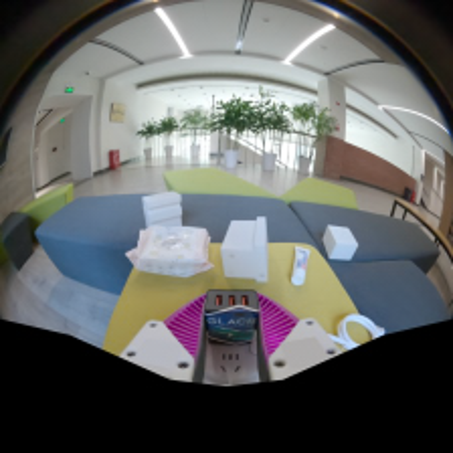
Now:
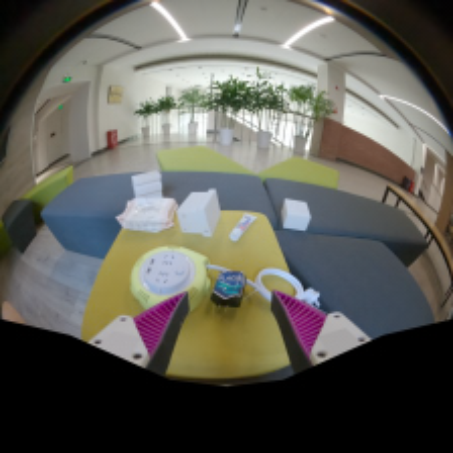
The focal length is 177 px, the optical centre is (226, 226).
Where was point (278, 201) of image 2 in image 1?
[315, 227]
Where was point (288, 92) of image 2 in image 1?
[291, 110]
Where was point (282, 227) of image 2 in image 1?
[328, 258]
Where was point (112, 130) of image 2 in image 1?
[114, 150]
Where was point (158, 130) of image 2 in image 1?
[160, 152]
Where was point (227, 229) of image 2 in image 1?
[283, 269]
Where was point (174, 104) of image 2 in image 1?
[176, 125]
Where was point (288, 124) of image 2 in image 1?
[291, 144]
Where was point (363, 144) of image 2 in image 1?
[365, 160]
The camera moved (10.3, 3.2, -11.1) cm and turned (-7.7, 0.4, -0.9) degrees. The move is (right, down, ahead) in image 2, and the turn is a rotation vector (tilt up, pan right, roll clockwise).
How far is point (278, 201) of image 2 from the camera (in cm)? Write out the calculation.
In image 1: (315, 227)
Lens distortion: too large to triangulate
Depth ≈ 69.2 cm
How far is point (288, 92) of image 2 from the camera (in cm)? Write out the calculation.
In image 1: (291, 110)
Lens distortion: too large to triangulate
Depth ≈ 300.9 cm
